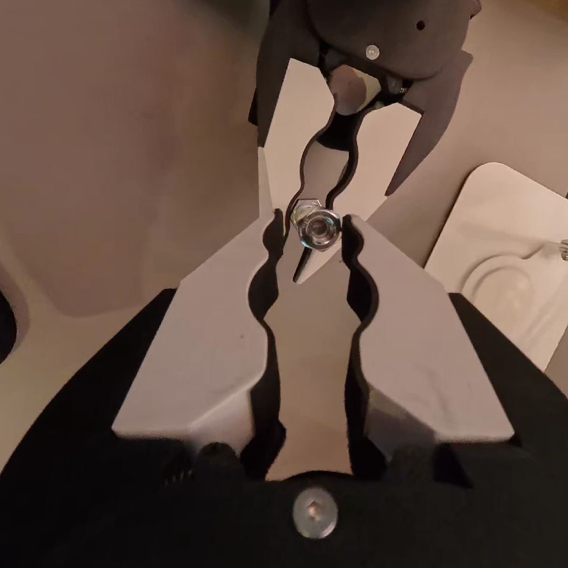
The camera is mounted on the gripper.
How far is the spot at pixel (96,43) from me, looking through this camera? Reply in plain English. About 28.3 cm.
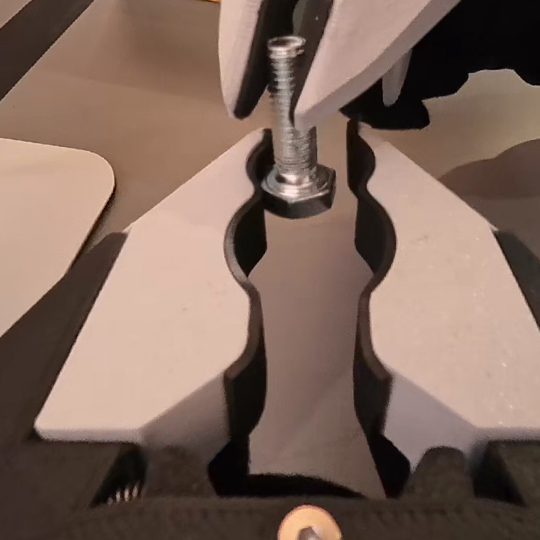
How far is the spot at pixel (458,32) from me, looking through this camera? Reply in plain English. About 18.4 cm.
